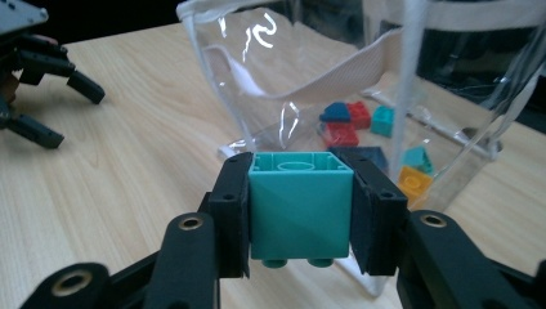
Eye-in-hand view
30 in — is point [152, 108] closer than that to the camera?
Yes.

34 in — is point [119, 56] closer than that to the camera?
Yes.

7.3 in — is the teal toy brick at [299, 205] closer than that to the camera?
Yes.

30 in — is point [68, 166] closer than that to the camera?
Yes.

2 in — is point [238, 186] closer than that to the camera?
No.

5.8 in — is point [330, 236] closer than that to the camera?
Yes.

